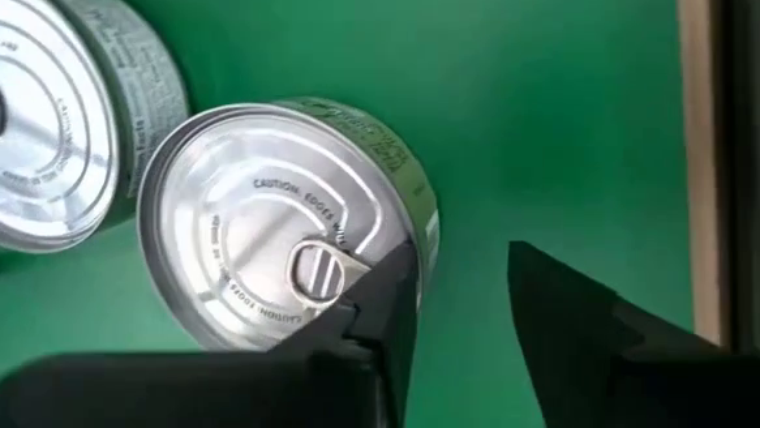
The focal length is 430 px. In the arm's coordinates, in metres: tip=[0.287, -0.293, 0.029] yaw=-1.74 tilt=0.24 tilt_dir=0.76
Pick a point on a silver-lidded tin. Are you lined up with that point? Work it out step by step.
Silver-lidded tin: at (284, 192)
Spot straight below the gripper: (466, 233)
Error right in the image ≈ -0.044 m
Error up in the image ≈ 0.019 m
Image right, in the arm's axes = (cos(yaw), sin(yaw)) = (cos(-1.74), sin(-1.74)) = (-0.168, -0.986)
Image up, in the arm's axes = (-sin(yaw), cos(yaw)) = (0.986, -0.168)
Move = error right · image right + error up · image up = -0.044 · (-0.168, -0.986) + 0.019 · (0.986, -0.168) = (0.026, 0.040) m
Goal = tip + move = (0.287, -0.293) + (0.026, 0.040) = (0.313, -0.253) m
Length of the move = √(0.026² + 0.040²) = 0.048 m
Lined up (within 0.02 m)? 0.048 ≥ 0.02, so no
